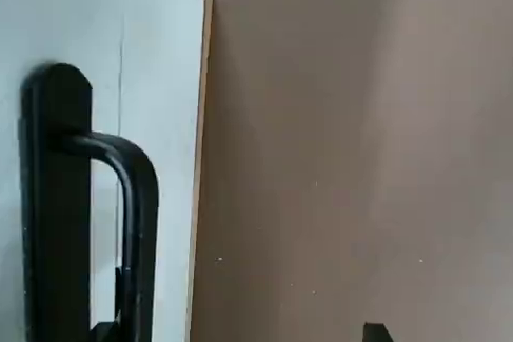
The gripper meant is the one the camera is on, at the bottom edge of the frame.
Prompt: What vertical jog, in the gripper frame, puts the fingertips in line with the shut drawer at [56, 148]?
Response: Offset is 69 mm up.

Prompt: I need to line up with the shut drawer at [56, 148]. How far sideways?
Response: Should be 58 mm to the left.

